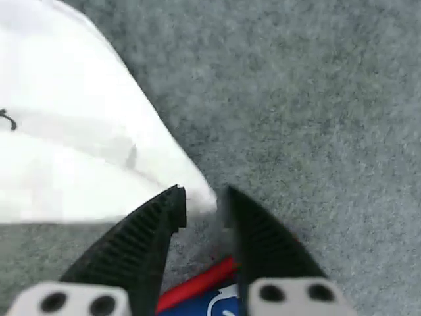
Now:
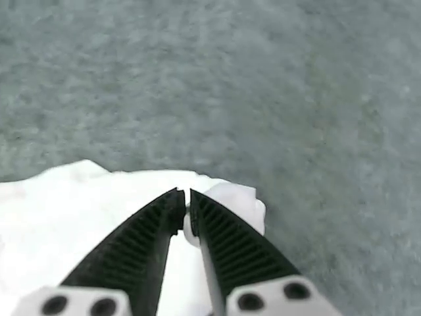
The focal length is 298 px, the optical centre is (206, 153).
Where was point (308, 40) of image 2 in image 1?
out of view
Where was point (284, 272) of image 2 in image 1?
on the gripper
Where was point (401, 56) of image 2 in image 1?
out of view
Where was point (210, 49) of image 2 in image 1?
out of view
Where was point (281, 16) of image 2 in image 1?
out of view
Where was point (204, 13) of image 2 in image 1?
out of view
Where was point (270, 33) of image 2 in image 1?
out of view
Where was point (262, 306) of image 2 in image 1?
on the gripper
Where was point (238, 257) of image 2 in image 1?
on the gripper
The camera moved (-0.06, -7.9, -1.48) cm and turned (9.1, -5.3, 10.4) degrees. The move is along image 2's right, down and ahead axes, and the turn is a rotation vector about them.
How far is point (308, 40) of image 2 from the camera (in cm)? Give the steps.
In image 1: out of view, so can't triangulate
Depth by eye ≈ 19.4 cm
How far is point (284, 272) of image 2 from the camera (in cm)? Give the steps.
In image 1: it moves with the camera, so can't triangulate
Depth by eye ≈ 8.5 cm
